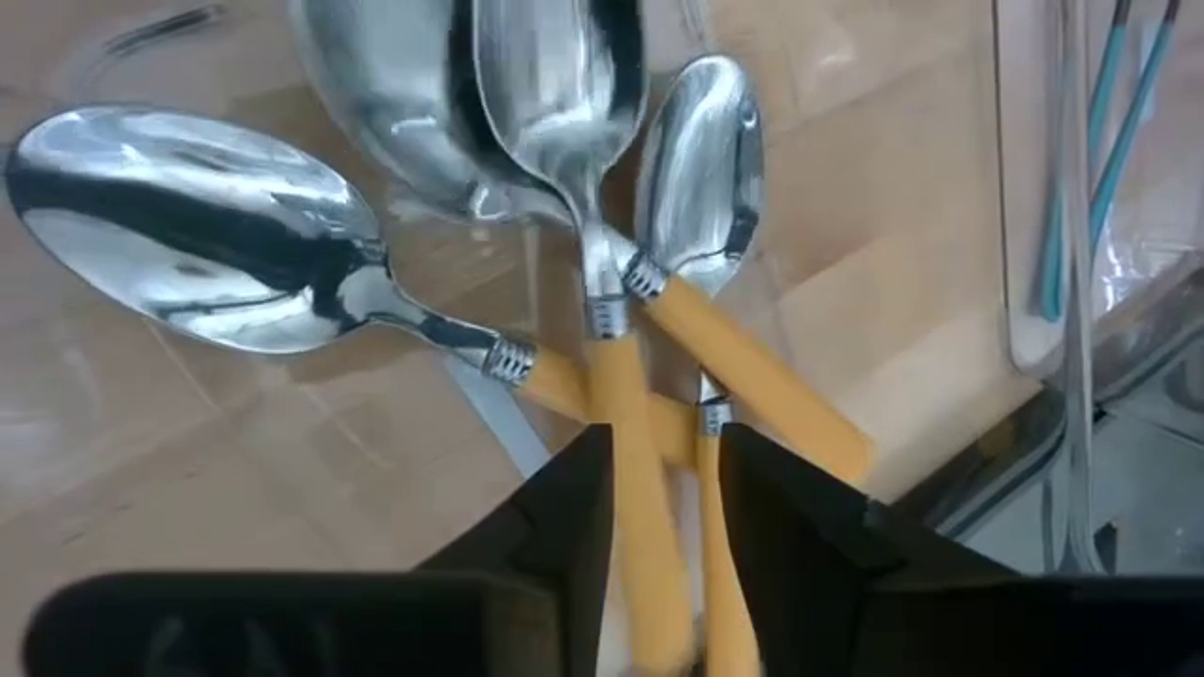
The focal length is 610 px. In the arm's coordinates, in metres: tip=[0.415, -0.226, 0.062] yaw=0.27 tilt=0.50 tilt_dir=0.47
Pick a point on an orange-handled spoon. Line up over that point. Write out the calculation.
Orange-handled spoon: pixel (631, 424)
Going straight down, the gripper lands at: (552, 369)
Error right in the picture ≈ 0.014 m
Error up in the picture ≈ -0.012 m
Picture right, in the arm's axes = (cos(yaw), sin(yaw)) = (cos(0.27), sin(0.27)) = (0.964, 0.267)
Picture up, in the arm's axes = (-sin(yaw), cos(yaw)) = (-0.267, 0.964)
Move = error right × picture right + error up × picture up = 0.014 × (0.964, 0.267) + (-0.012) × (-0.267, 0.964) = (0.017, -0.008) m
Target = tip + move = (0.415, -0.226) + (0.017, -0.008) = (0.432, -0.234) m
Length of the move = √(0.017² + (-0.008)²) = 0.019 m
Lined up before the move (within 0.02 m)? 0.019 < 0.02, so yes
